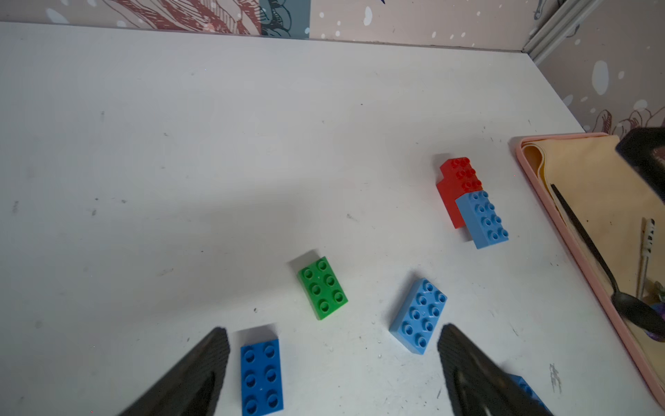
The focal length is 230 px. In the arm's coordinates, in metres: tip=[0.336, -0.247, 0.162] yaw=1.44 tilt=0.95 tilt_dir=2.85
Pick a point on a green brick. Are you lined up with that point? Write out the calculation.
Green brick: at (322, 288)
Spot straight below the gripper: (296, 332)
Gap right in the picture ~ 0.022 m
Gap up in the picture ~ 0.035 m
Picture right, in the arm's axes = (cos(yaw), sin(yaw)) = (cos(1.44), sin(1.44)) = (0.130, 0.991)
Picture up, in the arm's axes = (-sin(yaw), cos(yaw)) = (-0.991, 0.130)
Move = gap right * picture right + gap up * picture up = 0.022 * (0.130, 0.991) + 0.035 * (-0.991, 0.130) = (-0.032, 0.026) m
New position = tip + move = (0.336, -0.247) + (-0.032, 0.026) = (0.304, -0.221) m
Length of the move = sqrt((-0.032)**2 + 0.026**2) = 0.041 m
Lined up (within 0.02 m)? 0.041 >= 0.02, so no
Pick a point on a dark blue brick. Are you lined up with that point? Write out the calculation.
Dark blue brick: at (261, 377)
Spot straight below the gripper: (296, 332)
Gap right in the picture ~ -0.028 m
Gap up in the picture ~ -0.031 m
Picture right, in the arm's axes = (cos(yaw), sin(yaw)) = (cos(1.44), sin(1.44)) = (0.130, 0.991)
Picture up, in the arm's axes = (-sin(yaw), cos(yaw)) = (-0.991, 0.130)
Move = gap right * picture right + gap up * picture up = -0.028 * (0.130, 0.991) + (-0.031) * (-0.991, 0.130) = (0.027, -0.032) m
New position = tip + move = (0.336, -0.247) + (0.027, -0.032) = (0.363, -0.279) m
Length of the move = sqrt(0.027**2 + (-0.032)**2) = 0.042 m
Lined up (within 0.02 m)? 0.042 >= 0.02, so no
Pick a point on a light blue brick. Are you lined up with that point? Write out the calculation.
Light blue brick: at (419, 315)
Spot straight below the gripper: (296, 332)
Gap right in the picture ~ 0.119 m
Gap up in the picture ~ 0.013 m
Picture right, in the arm's axes = (cos(yaw), sin(yaw)) = (cos(1.44), sin(1.44)) = (0.130, 0.991)
Picture up, in the arm's axes = (-sin(yaw), cos(yaw)) = (-0.991, 0.130)
Move = gap right * picture right + gap up * picture up = 0.119 * (0.130, 0.991) + 0.013 * (-0.991, 0.130) = (0.003, 0.120) m
New position = tip + move = (0.336, -0.247) + (0.003, 0.120) = (0.339, -0.127) m
Length of the move = sqrt(0.003**2 + 0.120**2) = 0.120 m
Lined up (within 0.02 m)? 0.120 >= 0.02, so no
